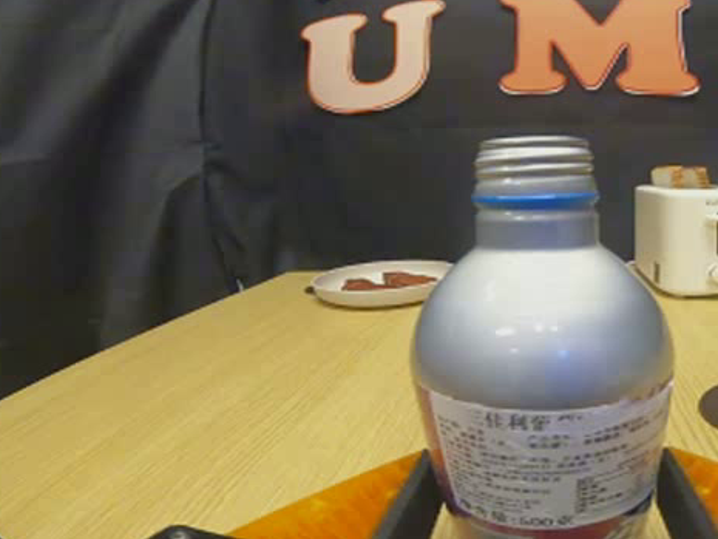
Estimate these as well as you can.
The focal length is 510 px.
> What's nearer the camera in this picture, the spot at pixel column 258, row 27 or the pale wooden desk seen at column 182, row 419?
pale wooden desk seen at column 182, row 419
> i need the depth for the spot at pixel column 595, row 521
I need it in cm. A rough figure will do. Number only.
10
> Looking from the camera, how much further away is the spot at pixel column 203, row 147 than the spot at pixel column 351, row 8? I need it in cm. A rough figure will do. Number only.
19
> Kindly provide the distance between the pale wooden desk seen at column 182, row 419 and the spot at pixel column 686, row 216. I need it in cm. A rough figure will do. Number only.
48
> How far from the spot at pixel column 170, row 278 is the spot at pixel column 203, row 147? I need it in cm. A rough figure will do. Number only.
33
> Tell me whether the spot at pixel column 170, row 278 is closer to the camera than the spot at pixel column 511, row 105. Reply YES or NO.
NO
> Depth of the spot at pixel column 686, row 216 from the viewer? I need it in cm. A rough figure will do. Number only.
42
